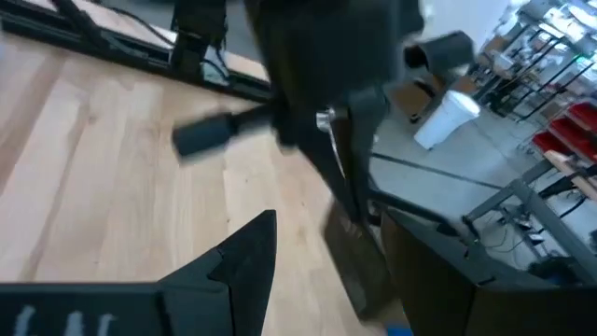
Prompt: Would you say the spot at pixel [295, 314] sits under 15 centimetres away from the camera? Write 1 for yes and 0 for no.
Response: 0

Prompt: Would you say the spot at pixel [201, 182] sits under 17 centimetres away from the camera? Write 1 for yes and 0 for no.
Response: 0

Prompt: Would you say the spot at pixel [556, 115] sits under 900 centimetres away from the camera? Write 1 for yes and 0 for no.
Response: 1

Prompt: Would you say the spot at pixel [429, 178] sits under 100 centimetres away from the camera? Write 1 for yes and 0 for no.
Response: 0

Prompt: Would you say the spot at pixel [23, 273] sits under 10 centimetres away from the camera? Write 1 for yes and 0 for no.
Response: 0

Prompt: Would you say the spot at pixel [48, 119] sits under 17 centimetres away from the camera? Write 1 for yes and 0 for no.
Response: 0

